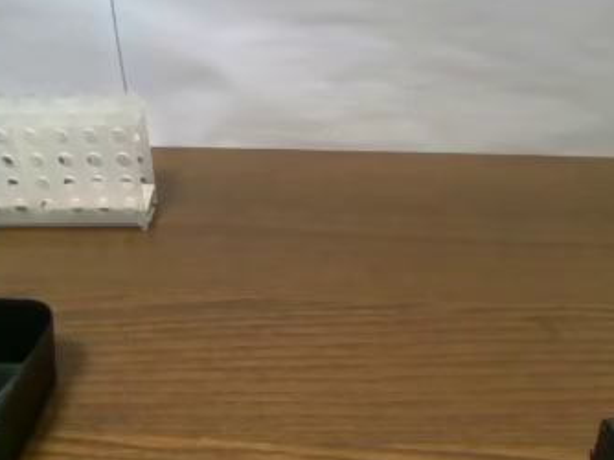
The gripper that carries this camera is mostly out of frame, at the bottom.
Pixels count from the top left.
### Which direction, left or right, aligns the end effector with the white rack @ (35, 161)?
left

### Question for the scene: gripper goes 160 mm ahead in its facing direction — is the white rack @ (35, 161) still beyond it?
Yes

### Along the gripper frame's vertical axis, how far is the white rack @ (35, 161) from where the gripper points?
69 mm down

